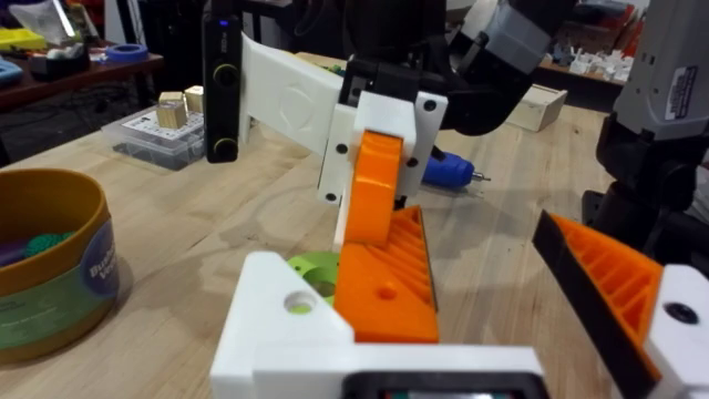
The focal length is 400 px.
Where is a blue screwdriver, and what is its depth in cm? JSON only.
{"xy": [450, 172], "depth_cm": 52.2}
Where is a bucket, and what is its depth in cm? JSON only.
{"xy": [50, 276], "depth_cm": 27.1}
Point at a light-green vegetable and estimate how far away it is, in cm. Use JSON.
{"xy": [316, 272], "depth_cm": 36.6}
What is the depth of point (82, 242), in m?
0.286
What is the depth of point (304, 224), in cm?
45.9
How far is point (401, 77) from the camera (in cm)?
19.3
